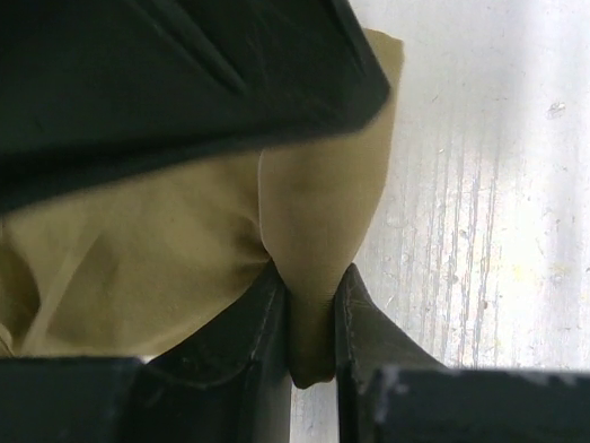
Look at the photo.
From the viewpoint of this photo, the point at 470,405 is 3 centimeters away.
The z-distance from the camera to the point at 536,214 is 15 centimeters.
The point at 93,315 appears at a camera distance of 16 centimeters.
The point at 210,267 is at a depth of 15 centimeters.
